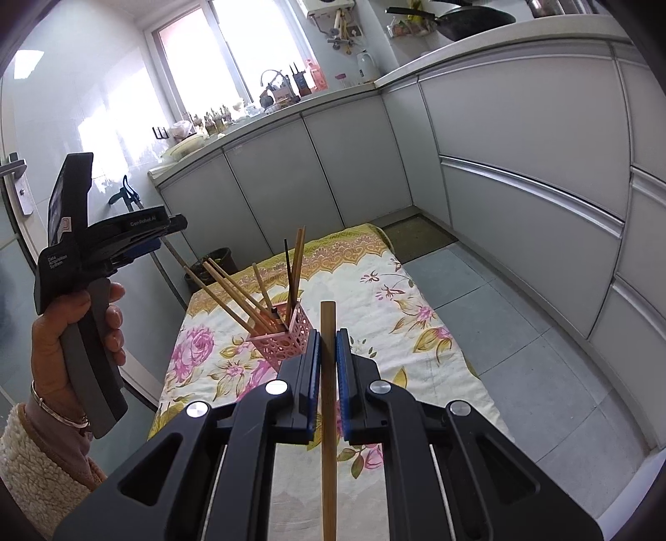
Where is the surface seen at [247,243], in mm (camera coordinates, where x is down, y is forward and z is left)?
(-167, 1287, 421)

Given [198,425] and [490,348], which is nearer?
[198,425]

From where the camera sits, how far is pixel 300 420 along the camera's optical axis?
64mm

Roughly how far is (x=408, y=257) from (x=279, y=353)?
2.861 ft

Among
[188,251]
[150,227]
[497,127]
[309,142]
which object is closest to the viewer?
[150,227]

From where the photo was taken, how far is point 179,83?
4.196 ft

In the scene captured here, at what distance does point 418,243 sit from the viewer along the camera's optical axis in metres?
1.162

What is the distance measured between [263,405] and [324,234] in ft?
4.256

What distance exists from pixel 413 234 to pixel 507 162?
754 millimetres

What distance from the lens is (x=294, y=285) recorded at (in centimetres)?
38.4

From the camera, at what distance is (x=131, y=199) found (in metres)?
0.679

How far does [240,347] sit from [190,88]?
6.380ft

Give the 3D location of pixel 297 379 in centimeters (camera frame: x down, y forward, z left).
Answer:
(3.6, 8.4, 1.1)

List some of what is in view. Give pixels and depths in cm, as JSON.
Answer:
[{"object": "pink perforated basket", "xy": [283, 337], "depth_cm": 34.4}]

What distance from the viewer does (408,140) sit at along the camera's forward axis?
1009 millimetres

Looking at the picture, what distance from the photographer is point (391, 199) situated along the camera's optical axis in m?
1.296

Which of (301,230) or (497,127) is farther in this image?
(497,127)

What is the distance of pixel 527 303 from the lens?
648mm
